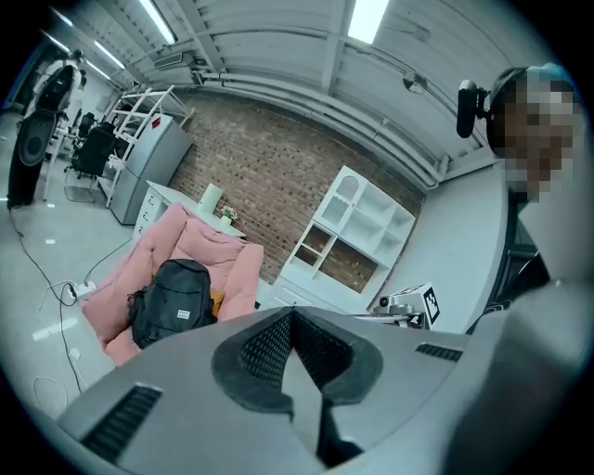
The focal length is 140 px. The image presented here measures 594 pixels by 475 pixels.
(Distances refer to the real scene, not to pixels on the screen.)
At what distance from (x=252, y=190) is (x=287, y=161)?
55.8 cm

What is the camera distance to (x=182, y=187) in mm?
1650

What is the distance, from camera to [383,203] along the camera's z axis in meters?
1.407

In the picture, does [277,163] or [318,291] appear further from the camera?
[277,163]

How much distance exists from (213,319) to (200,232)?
0.475 meters

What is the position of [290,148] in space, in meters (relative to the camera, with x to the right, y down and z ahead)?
(-0.064, -1.147, 1.604)

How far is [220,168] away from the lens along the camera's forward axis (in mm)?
1630

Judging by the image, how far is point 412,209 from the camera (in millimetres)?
1606

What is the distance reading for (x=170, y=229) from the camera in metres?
0.587

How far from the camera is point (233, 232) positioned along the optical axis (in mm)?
1411

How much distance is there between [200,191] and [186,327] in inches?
72.00

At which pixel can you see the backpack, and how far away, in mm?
[172,301], 417 mm

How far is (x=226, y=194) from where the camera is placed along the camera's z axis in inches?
64.43

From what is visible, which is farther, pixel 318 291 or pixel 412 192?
pixel 412 192

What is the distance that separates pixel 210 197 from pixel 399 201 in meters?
2.360

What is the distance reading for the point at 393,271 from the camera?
1614 mm

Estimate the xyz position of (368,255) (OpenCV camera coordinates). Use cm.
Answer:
(76.9, 18.1, 139.4)
